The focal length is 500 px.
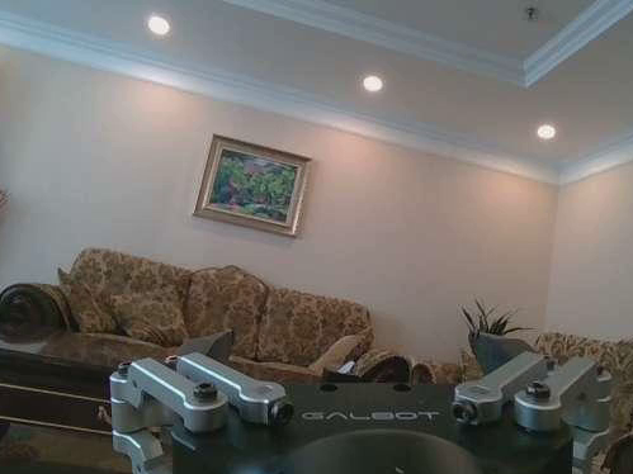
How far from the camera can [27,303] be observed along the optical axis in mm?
2496

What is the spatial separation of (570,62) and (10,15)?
12.112 feet

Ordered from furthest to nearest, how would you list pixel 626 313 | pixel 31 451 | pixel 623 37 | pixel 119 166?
pixel 119 166 > pixel 626 313 > pixel 623 37 > pixel 31 451

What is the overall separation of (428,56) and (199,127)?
170.5 cm

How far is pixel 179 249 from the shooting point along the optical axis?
3.499 metres

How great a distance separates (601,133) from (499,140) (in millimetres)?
730

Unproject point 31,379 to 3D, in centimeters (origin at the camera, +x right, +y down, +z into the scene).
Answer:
(-82.3, 41.2, 144.6)

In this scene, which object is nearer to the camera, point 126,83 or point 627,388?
point 627,388

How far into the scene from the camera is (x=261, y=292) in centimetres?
332.8

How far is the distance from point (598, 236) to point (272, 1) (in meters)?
2.743

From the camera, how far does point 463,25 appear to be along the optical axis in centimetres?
278.6

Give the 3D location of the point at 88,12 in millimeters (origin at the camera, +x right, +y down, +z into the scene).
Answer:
(-1500, -1482, 3238)

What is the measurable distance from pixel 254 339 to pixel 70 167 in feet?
5.725

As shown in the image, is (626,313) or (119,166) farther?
(119,166)

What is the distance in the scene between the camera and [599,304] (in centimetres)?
334.4

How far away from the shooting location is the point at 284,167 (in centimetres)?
369.4

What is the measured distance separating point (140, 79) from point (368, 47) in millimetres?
1728

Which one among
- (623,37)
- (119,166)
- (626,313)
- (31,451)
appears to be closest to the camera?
(31,451)

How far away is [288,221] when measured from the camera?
12.004 feet

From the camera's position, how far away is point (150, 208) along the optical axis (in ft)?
11.488

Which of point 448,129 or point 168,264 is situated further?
point 448,129

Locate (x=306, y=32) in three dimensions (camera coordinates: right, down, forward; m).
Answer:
(-0.061, -1.231, 2.947)

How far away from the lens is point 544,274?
3953mm
